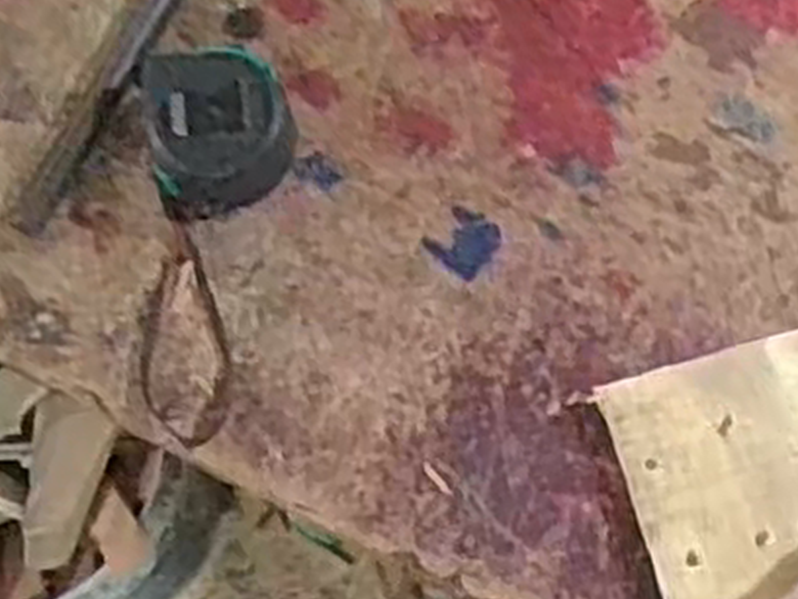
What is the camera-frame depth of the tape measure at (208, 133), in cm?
57.9
